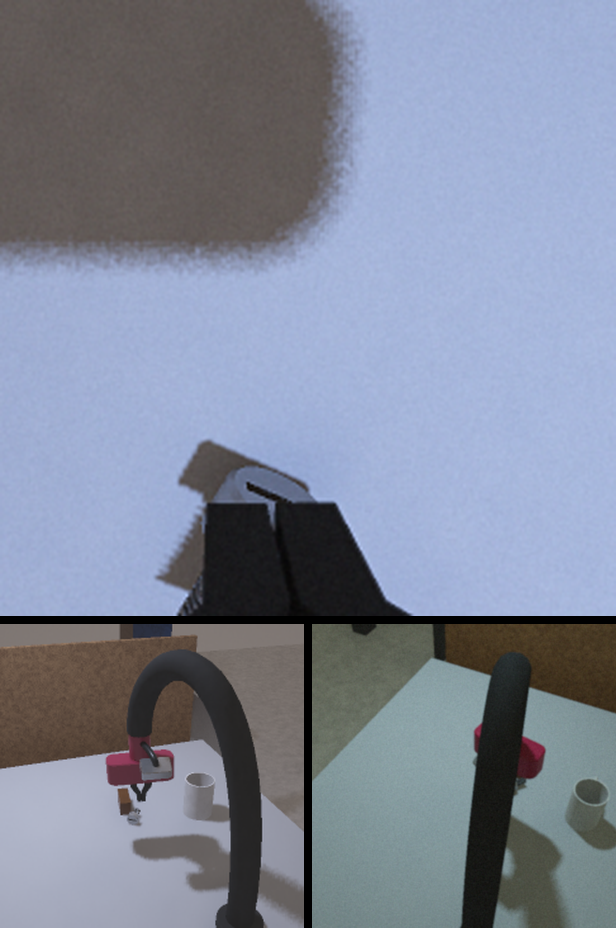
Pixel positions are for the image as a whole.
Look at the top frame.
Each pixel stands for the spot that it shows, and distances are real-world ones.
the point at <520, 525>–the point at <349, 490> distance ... 48 millimeters
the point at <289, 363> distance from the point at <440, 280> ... 42 millimeters
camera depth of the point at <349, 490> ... 263 millimeters
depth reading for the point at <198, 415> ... 249 millimeters
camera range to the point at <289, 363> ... 247 millimeters
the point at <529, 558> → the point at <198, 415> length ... 102 millimeters
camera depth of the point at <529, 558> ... 278 millimeters
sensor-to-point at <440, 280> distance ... 244 millimeters
